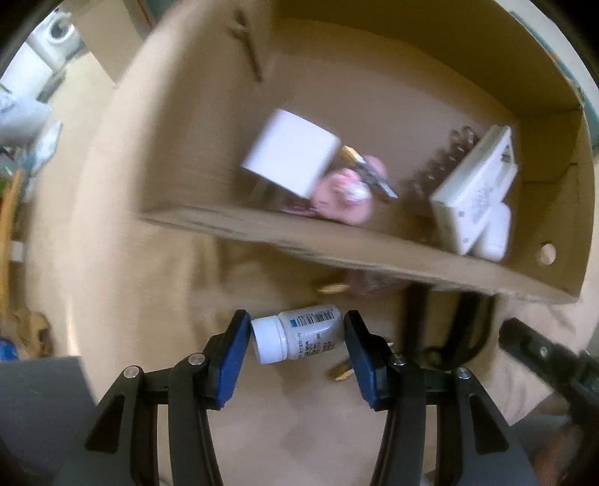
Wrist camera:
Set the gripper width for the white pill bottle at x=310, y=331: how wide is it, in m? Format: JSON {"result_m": 0.024}
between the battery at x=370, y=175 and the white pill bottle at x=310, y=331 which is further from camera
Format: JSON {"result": "battery"}
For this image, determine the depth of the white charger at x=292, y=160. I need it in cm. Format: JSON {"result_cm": 11.9}
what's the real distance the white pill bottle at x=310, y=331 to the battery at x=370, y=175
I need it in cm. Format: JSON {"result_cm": 9.9}
